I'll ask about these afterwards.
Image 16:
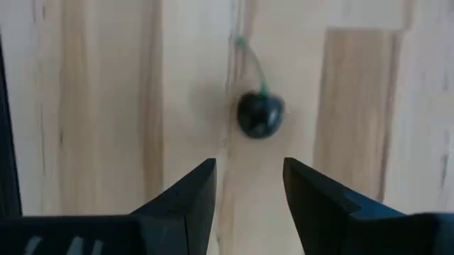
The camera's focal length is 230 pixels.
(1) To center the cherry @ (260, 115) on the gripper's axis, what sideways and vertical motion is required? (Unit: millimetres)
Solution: Lining the jaws up with the cherry @ (260, 115) requires a translation of 4 mm to the right and 23 mm up.
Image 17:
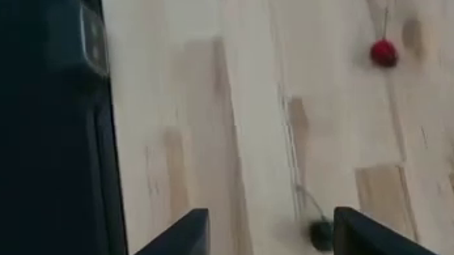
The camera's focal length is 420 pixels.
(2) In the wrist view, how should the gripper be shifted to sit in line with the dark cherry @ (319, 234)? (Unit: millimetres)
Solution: Before approaching the dark cherry @ (319, 234), the arm must first move 53 mm to the right and 114 mm down.
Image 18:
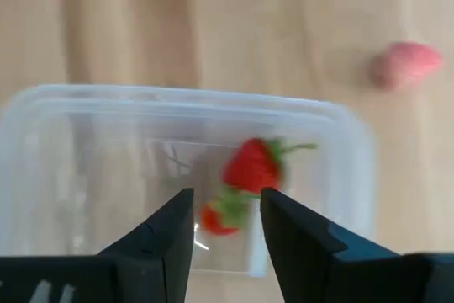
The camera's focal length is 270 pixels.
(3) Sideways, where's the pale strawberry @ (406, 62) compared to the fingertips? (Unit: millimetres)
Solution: Centering the tool tip on the pale strawberry @ (406, 62) calls for a sideways translation of 103 mm to the right.
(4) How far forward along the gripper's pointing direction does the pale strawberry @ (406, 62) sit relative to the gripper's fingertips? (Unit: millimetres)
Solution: In the gripper's forward direction, the gap from the tips to the pale strawberry @ (406, 62) measures 65 mm.
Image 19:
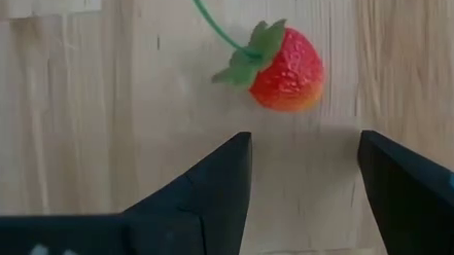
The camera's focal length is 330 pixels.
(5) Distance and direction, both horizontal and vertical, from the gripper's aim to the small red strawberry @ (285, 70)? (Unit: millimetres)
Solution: The lateral and vertical move bringing the gripper in line with the small red strawberry @ (285, 70) is 8 mm to the left and 27 mm up.
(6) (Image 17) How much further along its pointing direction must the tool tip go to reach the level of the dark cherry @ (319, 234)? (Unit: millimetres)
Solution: Ignoring sideways offset, the dark cherry @ (319, 234) is ahead of the fingertips along the approach axis by 185 mm.
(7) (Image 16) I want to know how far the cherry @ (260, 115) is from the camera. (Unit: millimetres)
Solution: Along the camera's viewing axis, the cherry @ (260, 115) is 113 mm out.
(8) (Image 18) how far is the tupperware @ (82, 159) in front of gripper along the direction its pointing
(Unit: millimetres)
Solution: Ignoring sideways offset, the tupperware @ (82, 159) is ahead of the fingertips along the approach axis by 63 mm.
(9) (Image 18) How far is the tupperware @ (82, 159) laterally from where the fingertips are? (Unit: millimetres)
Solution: The horizontal offset in the image from the tool tip to the tupperware @ (82, 159) is 87 mm to the left.
